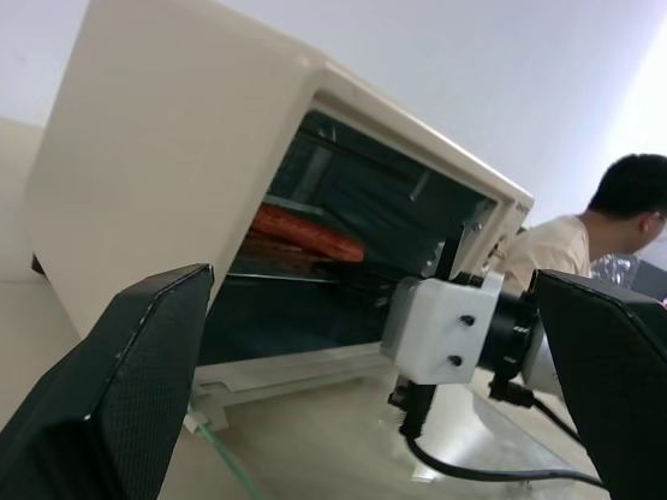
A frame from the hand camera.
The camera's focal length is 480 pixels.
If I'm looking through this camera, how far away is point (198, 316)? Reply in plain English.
0.093m, roughly.
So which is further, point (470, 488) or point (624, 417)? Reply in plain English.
Point (470, 488) is deeper.
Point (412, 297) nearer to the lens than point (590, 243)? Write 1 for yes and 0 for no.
1
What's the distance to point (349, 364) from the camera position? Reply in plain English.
I'd estimate 0.303m.
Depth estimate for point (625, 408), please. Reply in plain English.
About 0.070m from the camera.
